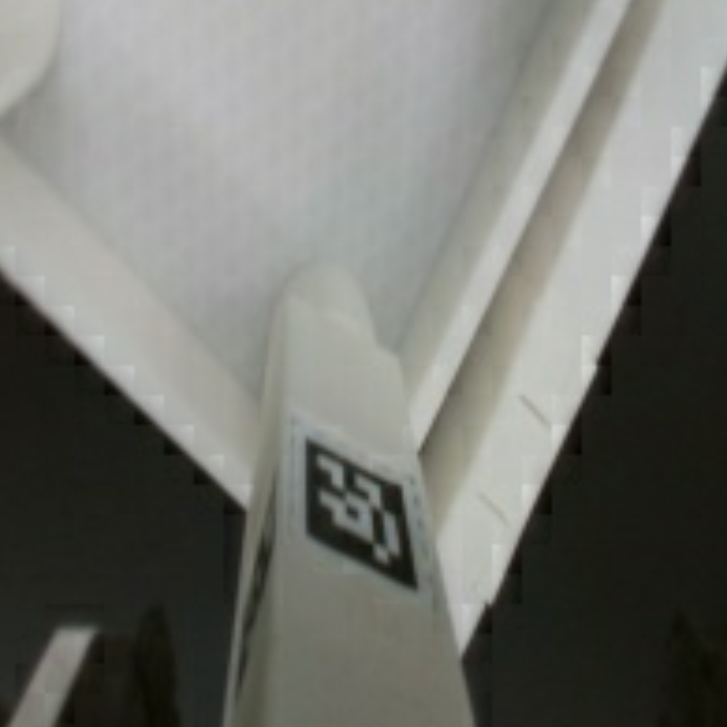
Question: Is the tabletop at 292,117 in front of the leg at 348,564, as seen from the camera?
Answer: no

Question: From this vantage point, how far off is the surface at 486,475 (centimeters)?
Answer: about 17 centimetres

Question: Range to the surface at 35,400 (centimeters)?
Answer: about 18 centimetres

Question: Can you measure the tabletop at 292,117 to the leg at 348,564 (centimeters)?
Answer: about 10 centimetres

